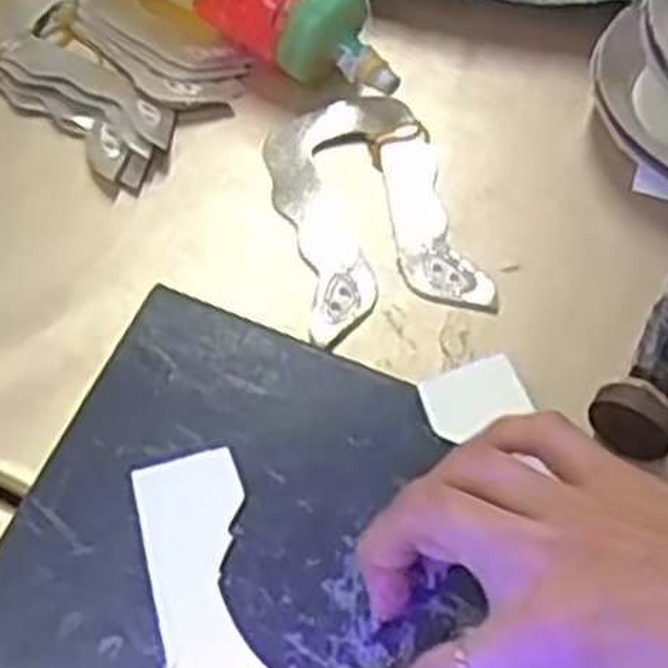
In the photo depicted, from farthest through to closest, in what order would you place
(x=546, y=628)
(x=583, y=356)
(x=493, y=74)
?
(x=493, y=74), (x=583, y=356), (x=546, y=628)

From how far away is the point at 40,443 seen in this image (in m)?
0.394

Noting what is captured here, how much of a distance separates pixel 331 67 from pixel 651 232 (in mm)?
150

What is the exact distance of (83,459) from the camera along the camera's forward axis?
1.190 ft

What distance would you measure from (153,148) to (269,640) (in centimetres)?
20.7

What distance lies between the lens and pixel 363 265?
42.2 centimetres

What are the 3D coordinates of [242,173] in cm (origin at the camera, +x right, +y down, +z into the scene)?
(-3.8, -6.7, 44.5)

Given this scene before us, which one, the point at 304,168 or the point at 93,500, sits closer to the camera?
the point at 93,500

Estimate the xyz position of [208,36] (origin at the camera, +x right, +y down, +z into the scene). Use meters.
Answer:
(-0.056, -0.132, 0.470)

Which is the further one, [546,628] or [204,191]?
[204,191]

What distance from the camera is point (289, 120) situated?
459 mm

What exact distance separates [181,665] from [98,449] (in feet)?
0.253

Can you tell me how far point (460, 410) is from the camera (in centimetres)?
36.7

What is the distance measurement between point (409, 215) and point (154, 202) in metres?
0.105

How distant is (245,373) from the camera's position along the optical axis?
381 mm

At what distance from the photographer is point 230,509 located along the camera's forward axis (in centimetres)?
35.5

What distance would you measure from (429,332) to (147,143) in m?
0.141

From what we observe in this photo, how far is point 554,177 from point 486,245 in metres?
0.047

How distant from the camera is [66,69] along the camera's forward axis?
461 millimetres

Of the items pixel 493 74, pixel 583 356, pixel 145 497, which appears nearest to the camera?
pixel 145 497

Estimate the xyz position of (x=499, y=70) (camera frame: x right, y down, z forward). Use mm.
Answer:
(73, -116, 471)

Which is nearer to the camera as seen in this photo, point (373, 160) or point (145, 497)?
point (145, 497)

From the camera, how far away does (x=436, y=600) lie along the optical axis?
0.343m
